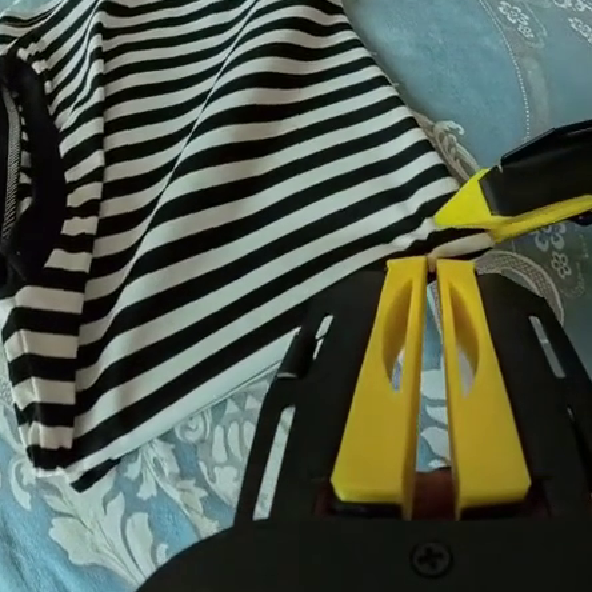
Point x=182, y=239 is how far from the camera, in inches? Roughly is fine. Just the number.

9

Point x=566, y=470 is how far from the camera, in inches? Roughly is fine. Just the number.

2

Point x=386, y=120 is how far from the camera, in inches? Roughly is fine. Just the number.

11

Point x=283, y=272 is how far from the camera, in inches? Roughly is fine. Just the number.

10

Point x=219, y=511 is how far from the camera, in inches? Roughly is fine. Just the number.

9

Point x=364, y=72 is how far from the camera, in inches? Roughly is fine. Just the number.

11

